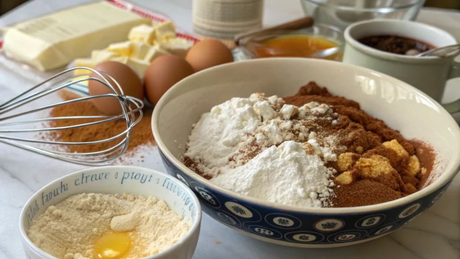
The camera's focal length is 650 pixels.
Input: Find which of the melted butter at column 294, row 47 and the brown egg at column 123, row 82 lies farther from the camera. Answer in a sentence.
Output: My answer is the melted butter.
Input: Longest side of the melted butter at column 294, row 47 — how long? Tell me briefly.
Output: 8.8 cm or so.
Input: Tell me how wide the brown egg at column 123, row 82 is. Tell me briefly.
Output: About 4.8 cm.
